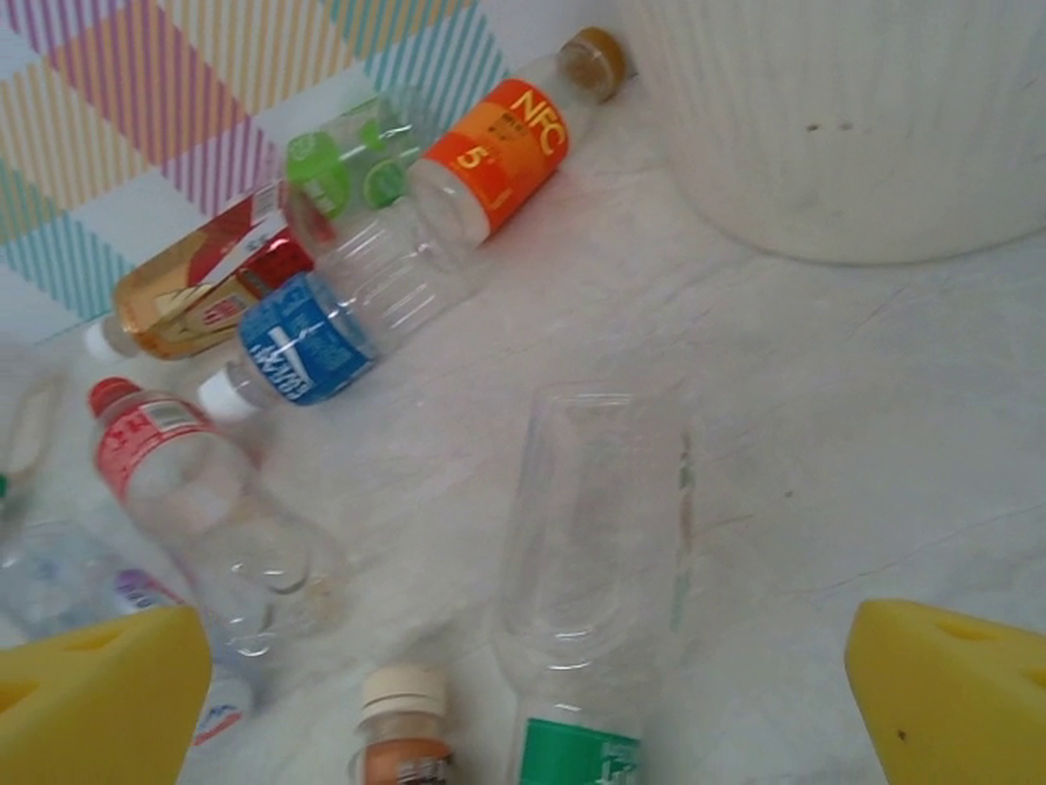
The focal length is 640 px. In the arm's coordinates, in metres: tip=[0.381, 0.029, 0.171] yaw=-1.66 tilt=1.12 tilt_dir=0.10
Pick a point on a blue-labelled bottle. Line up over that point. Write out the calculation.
Blue-labelled bottle: at (386, 277)
Spot straight below the gripper: (699, 757)
Gap right in the picture: about -0.113 m
Gap up in the picture: about 0.215 m
Picture right, in the arm's axes = (cos(yaw), sin(yaw)) = (cos(-1.66), sin(-1.66)) = (-0.089, -0.996)
Picture up, in the arm's axes = (-sin(yaw), cos(yaw)) = (0.996, -0.089)
Move = gap right * picture right + gap up * picture up = -0.113 * (-0.089, -0.996) + 0.215 * (0.996, -0.089) = (0.224, 0.093) m
New position = tip + move = (0.381, 0.029) + (0.224, 0.093) = (0.605, 0.122) m
Distance to move = sqrt(0.224^2 + 0.093^2) = 0.243 m
Lined up before moving (within 0.02 m)? 0.243 >= 0.02, so no
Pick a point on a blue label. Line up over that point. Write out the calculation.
Blue label: at (299, 336)
Spot straight below the gripper: (699, 757)
Gap right in the picture: about -0.162 m
Gap up in the picture: about 0.191 m
Picture right, in the arm's axes = (cos(yaw), sin(yaw)) = (cos(-1.66), sin(-1.66)) = (-0.089, -0.996)
Picture up, in the arm's axes = (-sin(yaw), cos(yaw)) = (0.996, -0.089)
Move = gap right * picture right + gap up * picture up = -0.162 * (-0.089, -0.996) + 0.191 * (0.996, -0.089) = (0.205, 0.144) m
New position = tip + move = (0.381, 0.029) + (0.205, 0.144) = (0.586, 0.173) m
Distance to move = sqrt(0.205^2 + 0.144^2) = 0.251 m
Lined up before moving (within 0.02 m)? 0.251 >= 0.02, so no
